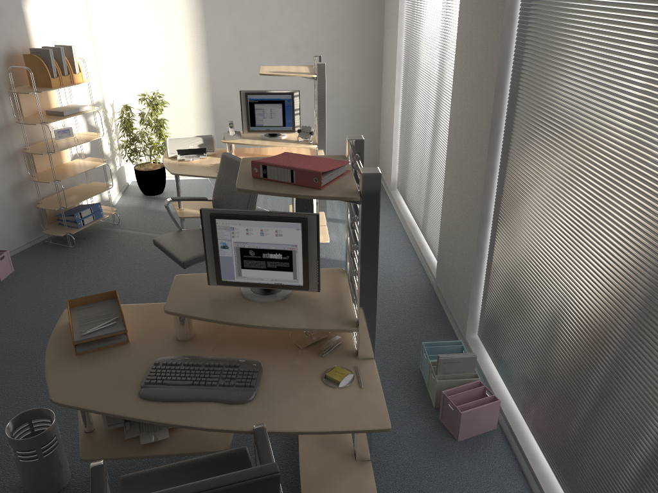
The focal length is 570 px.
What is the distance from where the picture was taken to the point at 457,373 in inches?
126

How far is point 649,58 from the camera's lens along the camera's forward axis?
187 centimetres

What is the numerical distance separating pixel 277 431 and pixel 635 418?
1.28 meters

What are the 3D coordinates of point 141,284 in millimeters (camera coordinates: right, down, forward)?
(-1493, 299, 4528)

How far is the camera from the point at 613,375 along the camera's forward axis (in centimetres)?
215

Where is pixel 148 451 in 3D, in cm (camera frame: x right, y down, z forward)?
(-81, 93, 257)

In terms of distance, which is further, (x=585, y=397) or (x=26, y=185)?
(x=26, y=185)

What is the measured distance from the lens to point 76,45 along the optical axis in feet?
17.4

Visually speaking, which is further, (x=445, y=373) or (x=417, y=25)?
(x=417, y=25)

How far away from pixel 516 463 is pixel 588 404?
2.27 feet

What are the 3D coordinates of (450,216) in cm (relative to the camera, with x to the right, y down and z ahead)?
(85, -21, 400)

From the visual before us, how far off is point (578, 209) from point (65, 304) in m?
3.60

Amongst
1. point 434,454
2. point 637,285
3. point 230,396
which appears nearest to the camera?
point 637,285

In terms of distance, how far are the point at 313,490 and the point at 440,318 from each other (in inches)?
72.1

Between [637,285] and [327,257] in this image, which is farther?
[327,257]

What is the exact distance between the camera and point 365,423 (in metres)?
2.09

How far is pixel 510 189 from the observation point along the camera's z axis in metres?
3.08

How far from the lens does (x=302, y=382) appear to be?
231 centimetres

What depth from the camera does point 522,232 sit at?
294 cm

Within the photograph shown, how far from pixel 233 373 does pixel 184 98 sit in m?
4.84

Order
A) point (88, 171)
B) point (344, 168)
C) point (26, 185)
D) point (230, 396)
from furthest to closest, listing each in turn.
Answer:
1. point (88, 171)
2. point (26, 185)
3. point (344, 168)
4. point (230, 396)

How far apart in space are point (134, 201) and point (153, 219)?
1.93ft

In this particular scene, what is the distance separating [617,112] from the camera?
6.76 feet
